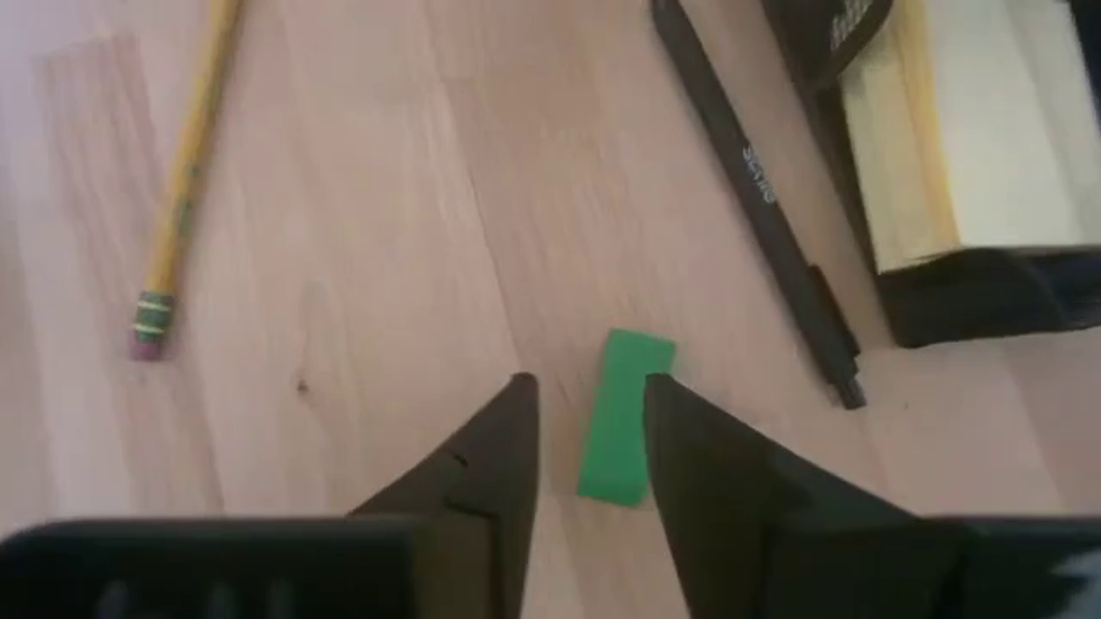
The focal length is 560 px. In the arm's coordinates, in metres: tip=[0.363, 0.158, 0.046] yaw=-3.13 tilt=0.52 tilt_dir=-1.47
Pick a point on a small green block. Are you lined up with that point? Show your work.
Small green block: at (623, 439)
Spot straight below the gripper: (598, 401)
Gap right in the image ~ 0.007 m
Gap up in the image ~ -0.010 m
Image right, in the arm's axes = (cos(yaw), sin(yaw)) = (cos(-3.13), sin(-3.13)) = (-1.000, -0.012)
Image up, in the arm's axes = (-sin(yaw), cos(yaw)) = (0.012, -1.000)
Move = gap right * image right + gap up * image up = 0.007 * (-1.000, -0.012) + (-0.010) * (0.012, -1.000) = (-0.007, 0.010) m
Goal = tip + move = (0.363, 0.158) + (-0.007, 0.010) = (0.356, 0.168) m
Distance to move = sqrt((-0.007)**2 + 0.010**2) = 0.012 m
Lined up (within 0.02 m)? 0.012 < 0.02, so yes
